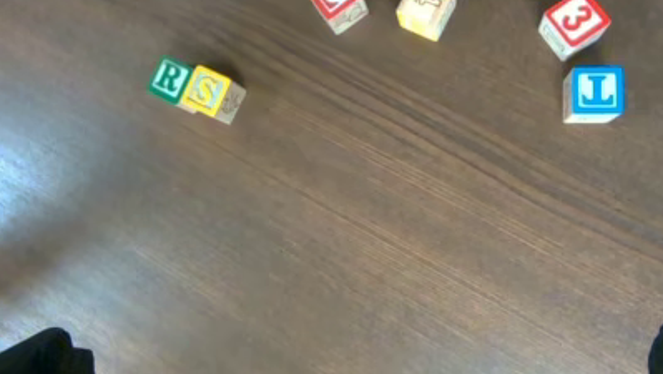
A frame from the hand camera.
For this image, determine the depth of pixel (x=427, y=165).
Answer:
Depth: 383 mm.
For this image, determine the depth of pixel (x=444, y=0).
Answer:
Depth: 357 mm.
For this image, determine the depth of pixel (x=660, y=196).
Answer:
Depth: 349 mm.
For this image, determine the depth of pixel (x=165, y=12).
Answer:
Depth: 437 mm.
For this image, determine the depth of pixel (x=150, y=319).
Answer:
Depth: 422 mm.
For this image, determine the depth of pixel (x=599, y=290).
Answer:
Depth: 353 mm.
